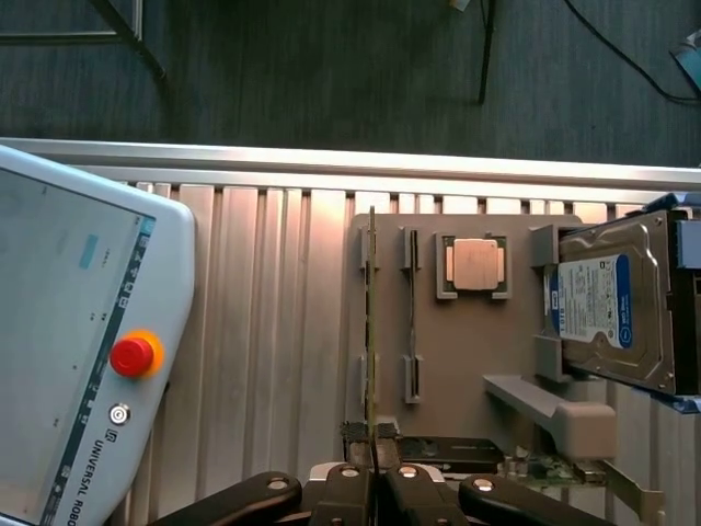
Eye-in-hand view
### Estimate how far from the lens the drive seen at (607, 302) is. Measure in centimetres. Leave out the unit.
28.2

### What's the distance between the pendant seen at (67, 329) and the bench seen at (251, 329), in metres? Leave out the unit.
0.147

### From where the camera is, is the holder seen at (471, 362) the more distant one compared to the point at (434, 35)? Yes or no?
No

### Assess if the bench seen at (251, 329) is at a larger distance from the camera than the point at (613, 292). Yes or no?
Yes

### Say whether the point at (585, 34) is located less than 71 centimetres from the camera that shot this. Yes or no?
No

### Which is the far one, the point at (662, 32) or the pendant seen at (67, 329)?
point at (662, 32)

